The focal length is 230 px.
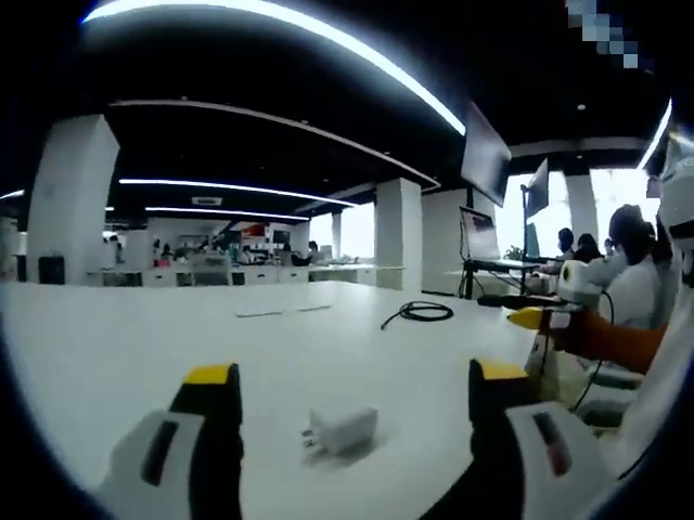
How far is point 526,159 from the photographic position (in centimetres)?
317.1

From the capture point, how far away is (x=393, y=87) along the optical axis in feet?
7.004

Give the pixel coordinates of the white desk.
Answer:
(129,336)

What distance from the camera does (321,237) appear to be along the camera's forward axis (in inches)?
263.64

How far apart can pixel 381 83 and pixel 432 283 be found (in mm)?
4545

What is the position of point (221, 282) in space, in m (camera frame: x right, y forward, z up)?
(-1.294, 2.013, -0.236)

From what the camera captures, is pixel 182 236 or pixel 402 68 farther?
pixel 182 236

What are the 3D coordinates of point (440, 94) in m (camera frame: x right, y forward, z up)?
(1.072, 2.055, 1.963)

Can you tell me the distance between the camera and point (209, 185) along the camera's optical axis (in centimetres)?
436.2

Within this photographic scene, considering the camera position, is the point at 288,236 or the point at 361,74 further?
the point at 288,236

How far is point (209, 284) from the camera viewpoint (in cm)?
195.7

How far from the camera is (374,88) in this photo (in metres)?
2.170

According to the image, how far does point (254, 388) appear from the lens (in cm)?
22.9

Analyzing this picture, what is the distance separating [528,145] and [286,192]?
550.4 cm

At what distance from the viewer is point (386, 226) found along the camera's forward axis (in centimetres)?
505.8

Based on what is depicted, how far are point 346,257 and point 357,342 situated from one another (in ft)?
19.960

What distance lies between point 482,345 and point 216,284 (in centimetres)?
228.4

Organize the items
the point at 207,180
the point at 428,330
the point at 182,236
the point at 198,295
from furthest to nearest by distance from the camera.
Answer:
1. the point at 182,236
2. the point at 207,180
3. the point at 198,295
4. the point at 428,330
